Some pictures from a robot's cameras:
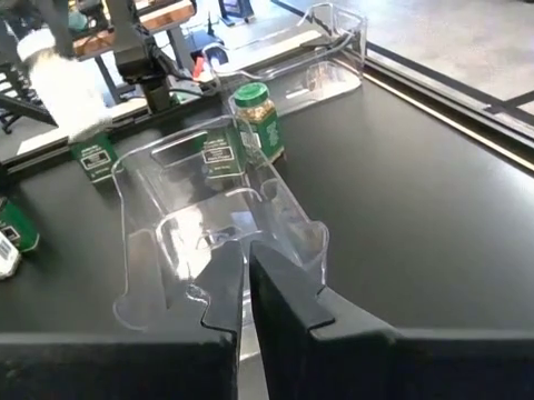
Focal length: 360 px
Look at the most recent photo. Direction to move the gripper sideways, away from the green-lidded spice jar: right.
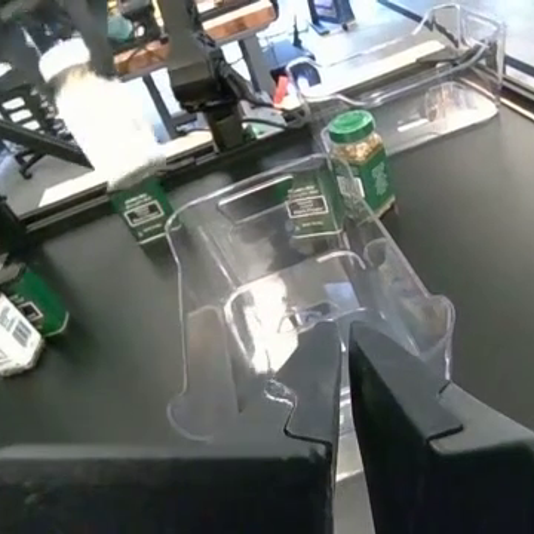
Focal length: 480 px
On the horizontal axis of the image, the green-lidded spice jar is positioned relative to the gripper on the left.
